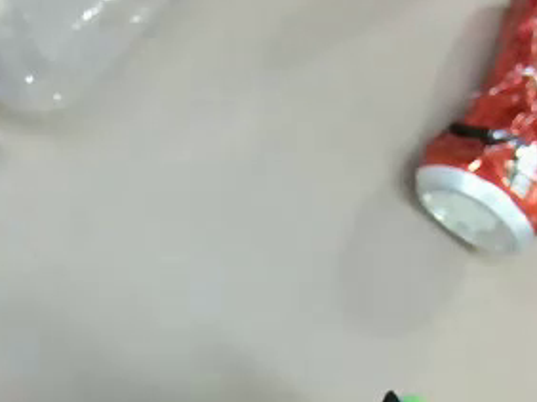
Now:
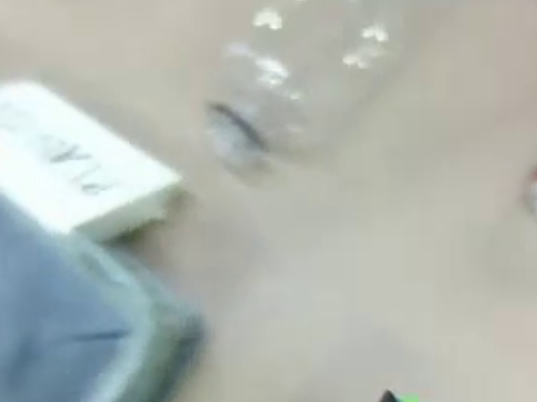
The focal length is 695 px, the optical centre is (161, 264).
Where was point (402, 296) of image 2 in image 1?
[215, 351]
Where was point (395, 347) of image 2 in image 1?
out of view
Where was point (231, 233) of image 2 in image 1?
out of view
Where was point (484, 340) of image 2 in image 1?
out of view
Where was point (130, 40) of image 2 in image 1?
out of view
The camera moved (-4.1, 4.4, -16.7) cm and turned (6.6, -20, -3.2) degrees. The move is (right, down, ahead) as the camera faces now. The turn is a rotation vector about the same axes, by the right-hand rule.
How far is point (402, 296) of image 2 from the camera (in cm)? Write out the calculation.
Match in image 1: (215, 351)
Lens distortion: too large to triangulate
Depth ≈ 39.3 cm
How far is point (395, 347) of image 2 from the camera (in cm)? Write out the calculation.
Match in image 1: out of view, so can't triangulate
Depth ≈ 38.8 cm
